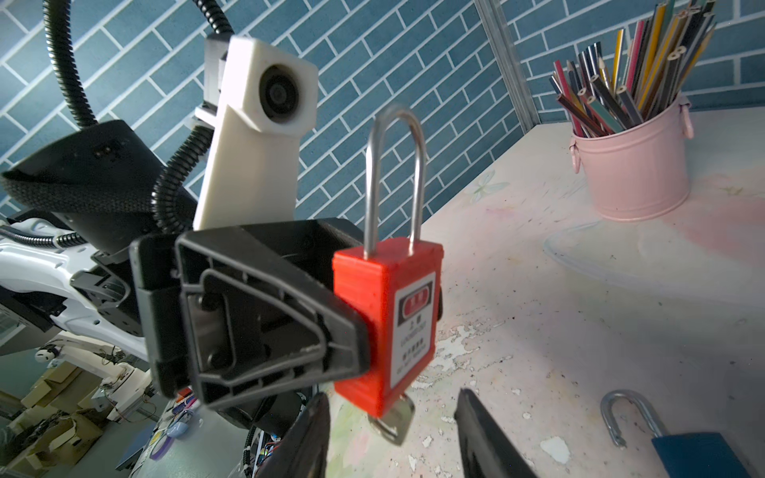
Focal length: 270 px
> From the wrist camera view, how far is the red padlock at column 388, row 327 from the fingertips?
Around 0.035 meters
